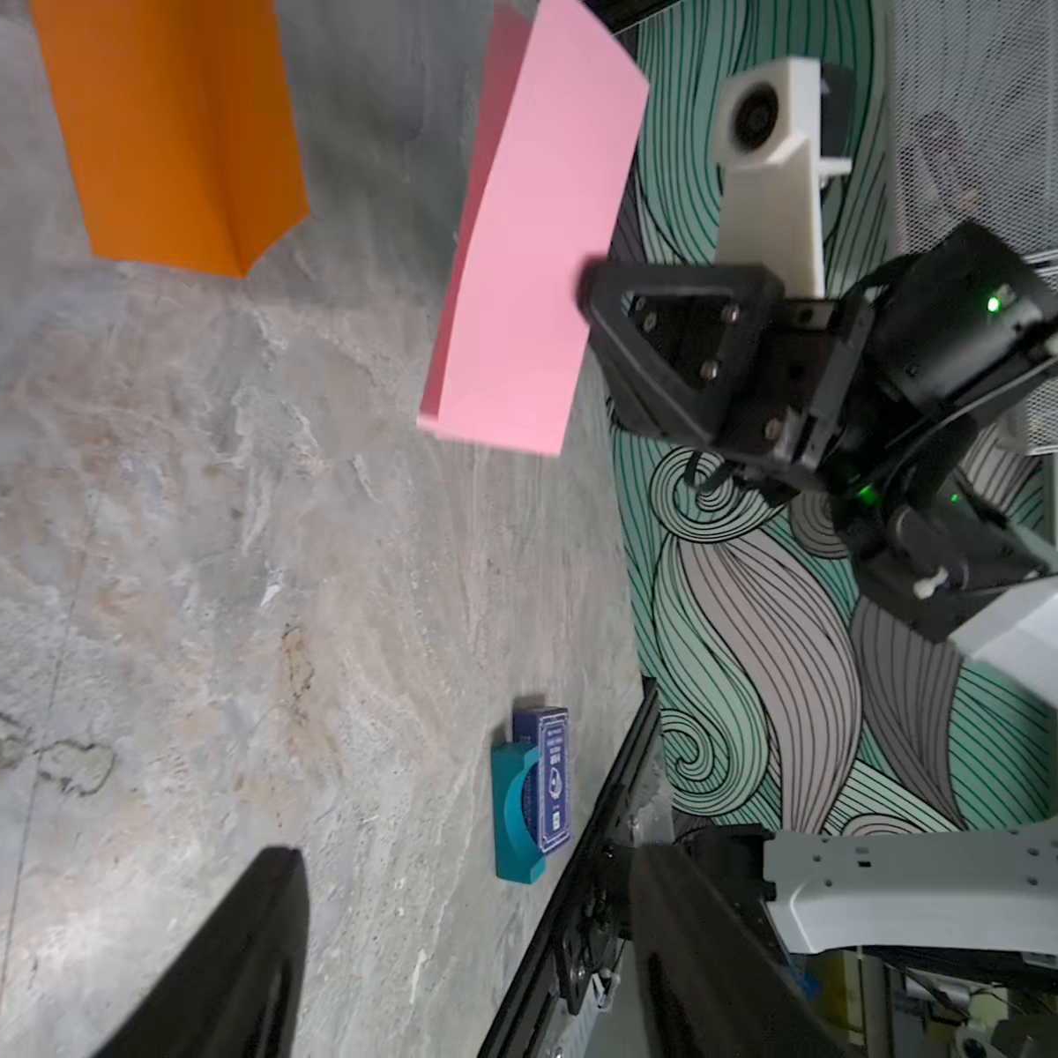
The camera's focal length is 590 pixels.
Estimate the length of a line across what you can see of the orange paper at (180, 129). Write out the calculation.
Actual size ≈ 7.1 cm
Edge pixels: (67, 151), (290, 109)
Size in pixels = √((290 - 67)² + (151 - 109)²) = 227 px
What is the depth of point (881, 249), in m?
0.589
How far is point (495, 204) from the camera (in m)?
0.191
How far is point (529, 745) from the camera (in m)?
0.396
